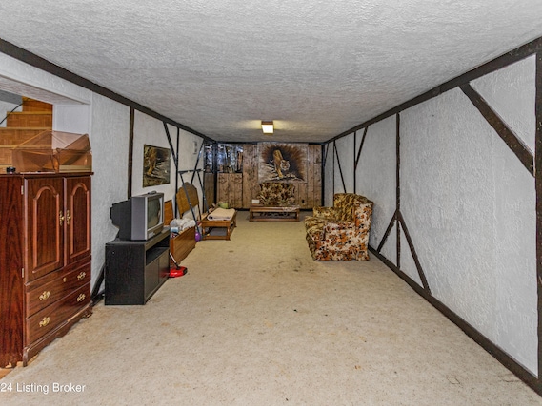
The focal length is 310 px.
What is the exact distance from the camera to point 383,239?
483 cm

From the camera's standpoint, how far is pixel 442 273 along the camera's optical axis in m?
3.13

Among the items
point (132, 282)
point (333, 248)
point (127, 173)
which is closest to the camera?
point (132, 282)

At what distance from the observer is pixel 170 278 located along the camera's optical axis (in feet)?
13.8

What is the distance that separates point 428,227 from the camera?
135 inches

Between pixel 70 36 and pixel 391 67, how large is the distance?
2.41m

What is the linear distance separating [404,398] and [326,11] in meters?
2.34

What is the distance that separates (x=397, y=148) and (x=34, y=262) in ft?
13.6

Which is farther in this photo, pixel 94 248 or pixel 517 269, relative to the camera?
pixel 94 248

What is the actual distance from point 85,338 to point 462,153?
368 centimetres

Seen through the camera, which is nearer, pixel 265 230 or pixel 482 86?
pixel 482 86

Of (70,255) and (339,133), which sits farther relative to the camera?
(339,133)

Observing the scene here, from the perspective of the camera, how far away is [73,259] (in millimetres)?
2851

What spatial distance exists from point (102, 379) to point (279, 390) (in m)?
1.21

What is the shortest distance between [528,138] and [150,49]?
270 cm

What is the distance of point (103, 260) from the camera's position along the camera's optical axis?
362 cm

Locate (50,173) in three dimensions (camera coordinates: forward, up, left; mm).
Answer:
(2540, 233, 1736)

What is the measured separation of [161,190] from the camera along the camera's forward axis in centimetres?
536

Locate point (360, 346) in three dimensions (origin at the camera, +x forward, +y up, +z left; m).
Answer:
(2.54, -1.18, -0.73)

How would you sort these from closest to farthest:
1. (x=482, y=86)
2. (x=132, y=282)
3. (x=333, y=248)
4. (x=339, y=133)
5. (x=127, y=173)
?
(x=482, y=86), (x=132, y=282), (x=127, y=173), (x=333, y=248), (x=339, y=133)

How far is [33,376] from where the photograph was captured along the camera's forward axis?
7.31ft

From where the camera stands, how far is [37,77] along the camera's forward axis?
2618mm

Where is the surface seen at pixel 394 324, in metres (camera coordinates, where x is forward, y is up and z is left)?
(2.90, -1.14, -1.16)
